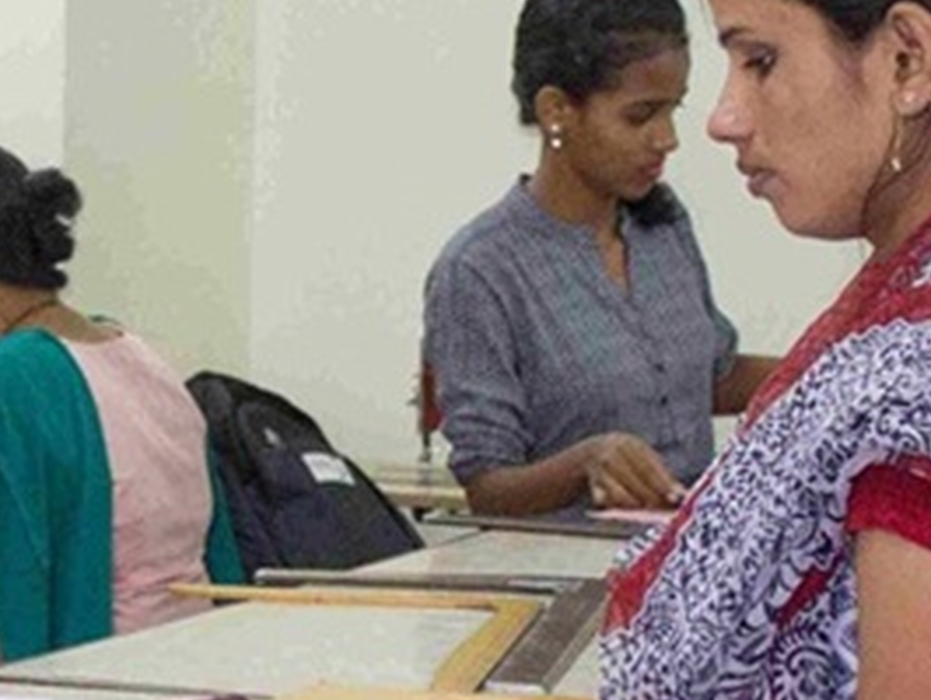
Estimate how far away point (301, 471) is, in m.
4.21
